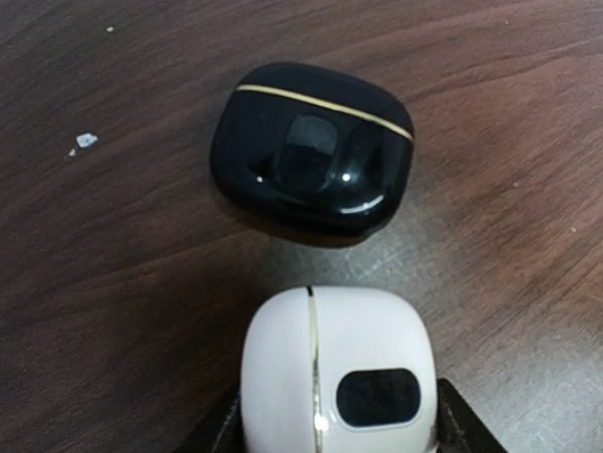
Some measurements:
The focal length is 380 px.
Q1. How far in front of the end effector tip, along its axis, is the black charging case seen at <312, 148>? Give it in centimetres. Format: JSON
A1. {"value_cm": 2.7}

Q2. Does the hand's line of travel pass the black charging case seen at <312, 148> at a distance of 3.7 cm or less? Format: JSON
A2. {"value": false}

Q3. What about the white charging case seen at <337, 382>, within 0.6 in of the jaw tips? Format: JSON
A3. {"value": false}

